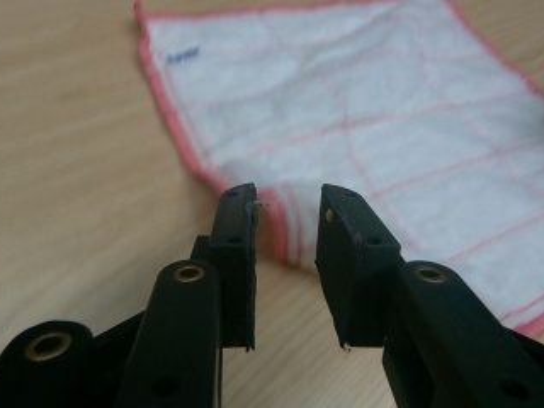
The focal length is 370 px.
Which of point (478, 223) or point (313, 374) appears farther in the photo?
point (478, 223)

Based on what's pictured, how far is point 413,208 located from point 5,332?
0.631 feet

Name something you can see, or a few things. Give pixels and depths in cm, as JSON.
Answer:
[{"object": "cloth", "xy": [369, 111], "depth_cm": 23.8}]

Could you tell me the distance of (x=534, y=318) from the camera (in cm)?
18.0

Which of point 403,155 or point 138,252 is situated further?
point 403,155

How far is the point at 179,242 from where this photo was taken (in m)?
0.162

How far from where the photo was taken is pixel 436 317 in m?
0.060

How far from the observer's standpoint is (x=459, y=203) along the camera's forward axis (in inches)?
8.29

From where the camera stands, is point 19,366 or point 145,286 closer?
point 19,366

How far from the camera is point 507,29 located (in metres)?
0.341

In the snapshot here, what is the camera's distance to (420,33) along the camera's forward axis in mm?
306

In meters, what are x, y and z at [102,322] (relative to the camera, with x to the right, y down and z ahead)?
(-0.065, 0.045, 0.137)

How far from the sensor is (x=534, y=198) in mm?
226

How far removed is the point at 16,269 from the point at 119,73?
12.5 cm

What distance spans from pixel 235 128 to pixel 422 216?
112 millimetres

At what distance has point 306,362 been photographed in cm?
14.6

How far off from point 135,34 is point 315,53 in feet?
0.401

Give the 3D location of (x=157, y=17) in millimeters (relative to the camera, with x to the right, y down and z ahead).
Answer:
(-79, -127, 246)
